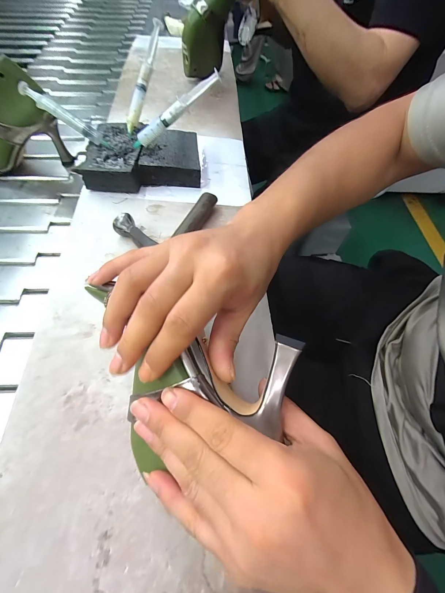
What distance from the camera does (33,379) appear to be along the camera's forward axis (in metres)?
0.24

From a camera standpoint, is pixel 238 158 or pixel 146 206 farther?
pixel 238 158

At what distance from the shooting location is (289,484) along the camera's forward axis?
128 mm

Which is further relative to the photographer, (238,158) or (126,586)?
(238,158)

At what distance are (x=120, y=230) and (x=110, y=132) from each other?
198mm

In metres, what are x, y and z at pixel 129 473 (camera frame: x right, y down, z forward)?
(-0.077, 0.147, 0.209)

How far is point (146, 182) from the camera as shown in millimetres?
373

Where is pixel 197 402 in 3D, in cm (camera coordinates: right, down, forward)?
(-1.6, 6.7, 15.9)

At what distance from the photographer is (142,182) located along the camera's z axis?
373 mm

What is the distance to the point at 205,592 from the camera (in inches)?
6.90

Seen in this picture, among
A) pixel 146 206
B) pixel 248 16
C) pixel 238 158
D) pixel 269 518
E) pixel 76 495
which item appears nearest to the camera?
pixel 269 518

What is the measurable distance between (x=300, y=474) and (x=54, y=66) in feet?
3.48

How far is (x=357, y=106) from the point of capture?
48.6cm

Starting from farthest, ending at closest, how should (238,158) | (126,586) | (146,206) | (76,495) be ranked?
(238,158), (146,206), (76,495), (126,586)

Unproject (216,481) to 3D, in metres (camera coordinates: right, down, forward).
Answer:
(-0.003, 0.103, 0.140)

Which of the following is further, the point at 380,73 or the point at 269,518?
the point at 380,73

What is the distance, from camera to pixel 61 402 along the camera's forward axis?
23.1cm

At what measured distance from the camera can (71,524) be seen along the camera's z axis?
190 millimetres

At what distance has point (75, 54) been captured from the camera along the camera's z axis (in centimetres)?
74.5

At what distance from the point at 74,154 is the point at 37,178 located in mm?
95

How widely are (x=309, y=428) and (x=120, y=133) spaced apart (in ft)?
1.53

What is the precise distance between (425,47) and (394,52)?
0.18m

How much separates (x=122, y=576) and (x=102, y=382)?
13.8cm
